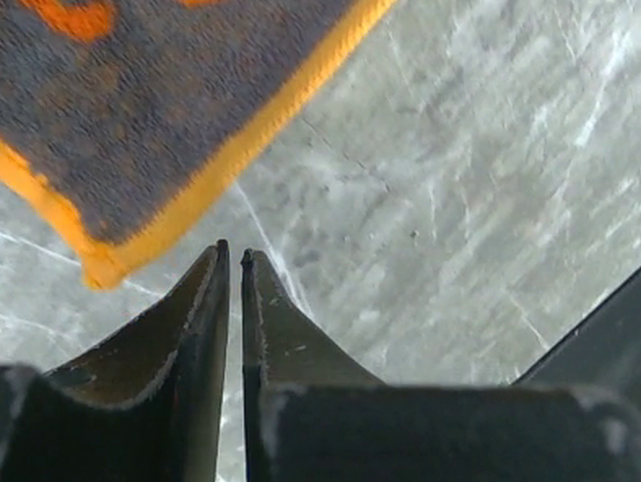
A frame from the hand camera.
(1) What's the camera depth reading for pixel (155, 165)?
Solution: roughly 0.154 meters
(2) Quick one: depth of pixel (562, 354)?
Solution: roughly 0.301 meters
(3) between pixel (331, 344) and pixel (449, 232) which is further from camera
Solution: pixel (449, 232)
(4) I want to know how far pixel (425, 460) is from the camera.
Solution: roughly 0.033 meters
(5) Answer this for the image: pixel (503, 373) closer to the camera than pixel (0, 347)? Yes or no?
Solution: no
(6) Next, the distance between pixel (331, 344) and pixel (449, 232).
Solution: roughly 0.138 meters
